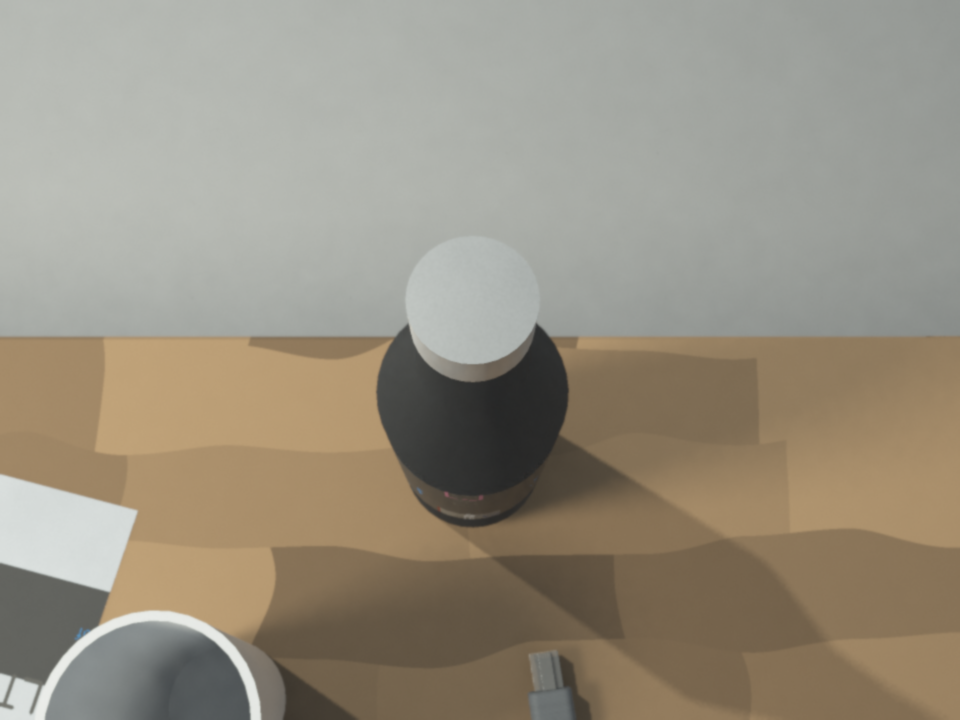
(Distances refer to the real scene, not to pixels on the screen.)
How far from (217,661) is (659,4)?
3.533 ft

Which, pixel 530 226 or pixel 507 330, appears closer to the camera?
pixel 507 330

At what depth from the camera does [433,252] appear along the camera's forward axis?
0.757 feet

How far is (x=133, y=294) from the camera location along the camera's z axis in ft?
3.863

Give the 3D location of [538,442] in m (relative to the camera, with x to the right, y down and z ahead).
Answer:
(0.017, 0.025, 0.305)

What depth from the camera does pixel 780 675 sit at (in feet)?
1.411

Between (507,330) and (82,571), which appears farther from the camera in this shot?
(82,571)

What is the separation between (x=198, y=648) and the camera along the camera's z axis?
0.414 metres

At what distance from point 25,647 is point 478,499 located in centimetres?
22.3

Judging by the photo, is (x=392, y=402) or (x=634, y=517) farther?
(x=634, y=517)

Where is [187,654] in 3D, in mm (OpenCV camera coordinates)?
(-119, 120, 415)

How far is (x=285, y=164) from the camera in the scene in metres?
1.219

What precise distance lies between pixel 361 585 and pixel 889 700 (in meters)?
0.227

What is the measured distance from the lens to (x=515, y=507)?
0.420 metres

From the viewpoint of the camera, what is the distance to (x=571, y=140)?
4.034 feet

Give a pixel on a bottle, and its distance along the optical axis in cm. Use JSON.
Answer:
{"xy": [472, 383], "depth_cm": 24.5}

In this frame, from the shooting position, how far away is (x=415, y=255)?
119.2 centimetres

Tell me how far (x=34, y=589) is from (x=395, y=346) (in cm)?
23.1
